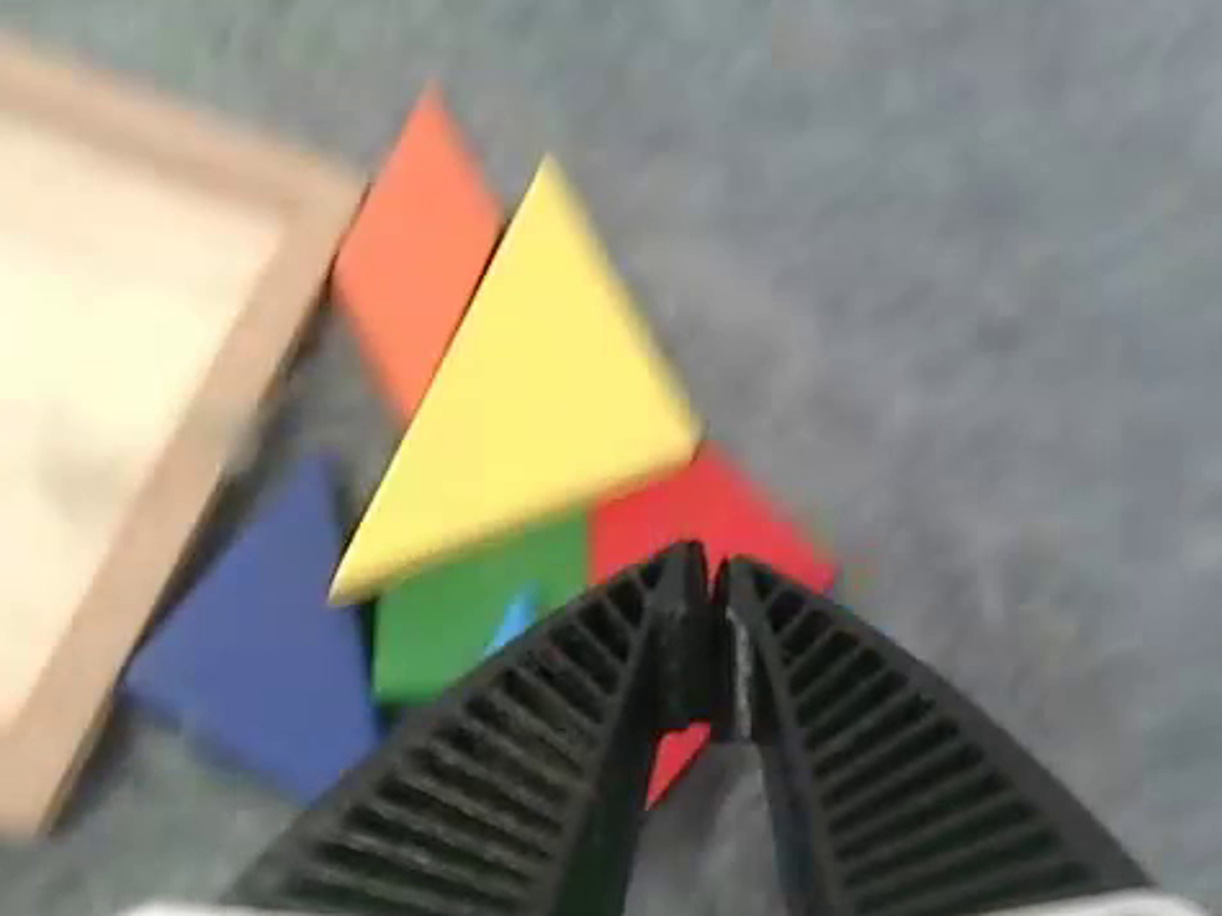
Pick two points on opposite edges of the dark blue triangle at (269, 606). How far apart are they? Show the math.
True span ≈ 3.2 cm
Edge pixels: (211, 562), (370, 684)
Apparent span = sqrt((370 - 211)^2 + (684 - 562)^2) = 200 px
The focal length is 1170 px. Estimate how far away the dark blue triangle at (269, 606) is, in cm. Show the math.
Depth = focal length * true span / apparent span = 1170 * 3.2 / 200 = 18.7 cm
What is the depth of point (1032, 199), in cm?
29.3
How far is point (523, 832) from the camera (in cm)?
8.3
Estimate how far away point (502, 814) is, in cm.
8.5
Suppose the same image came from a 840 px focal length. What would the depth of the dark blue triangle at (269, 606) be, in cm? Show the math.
Depth = focal length * true span / apparent span = 840 * 3.2 / 200 = 13.4 cm
